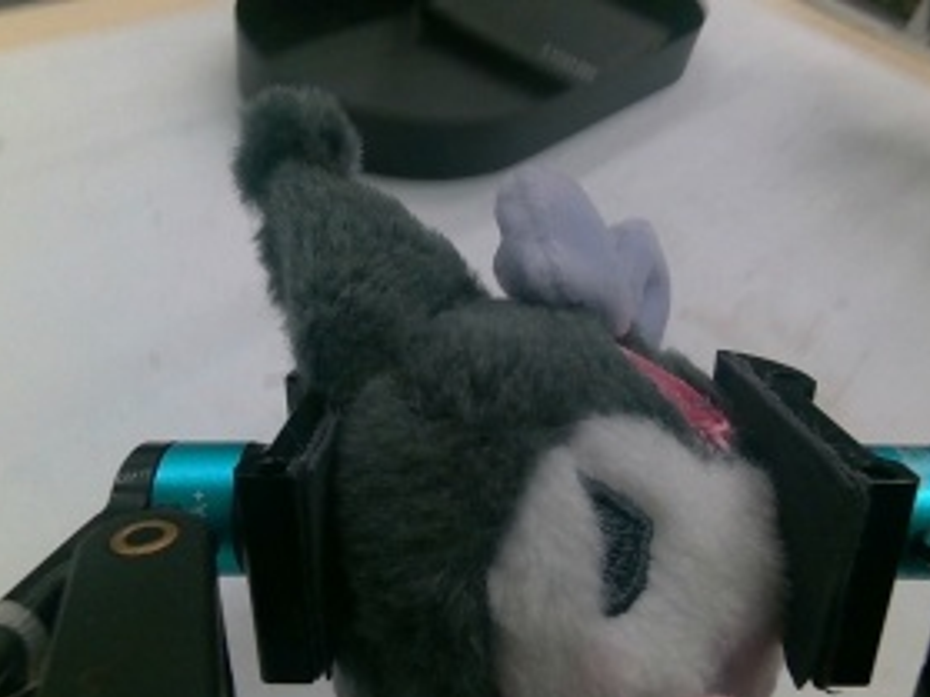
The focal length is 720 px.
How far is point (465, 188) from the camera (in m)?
0.311
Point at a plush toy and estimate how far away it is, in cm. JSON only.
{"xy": [551, 515], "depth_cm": 8.3}
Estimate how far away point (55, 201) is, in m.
0.258
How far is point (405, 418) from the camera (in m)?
0.090
